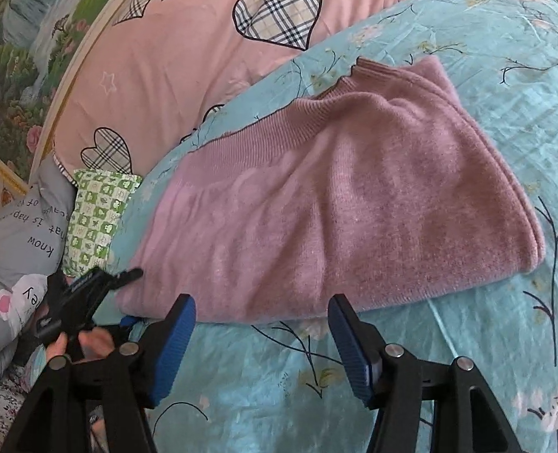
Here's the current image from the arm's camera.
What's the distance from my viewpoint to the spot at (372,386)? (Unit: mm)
65 millimetres

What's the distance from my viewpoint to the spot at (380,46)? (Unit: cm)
28.7 centimetres

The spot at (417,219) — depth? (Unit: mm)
135 millimetres

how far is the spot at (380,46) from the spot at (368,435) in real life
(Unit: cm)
42.3 centimetres

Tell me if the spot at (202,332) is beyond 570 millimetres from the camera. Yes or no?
no

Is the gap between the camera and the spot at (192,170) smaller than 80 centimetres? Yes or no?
yes

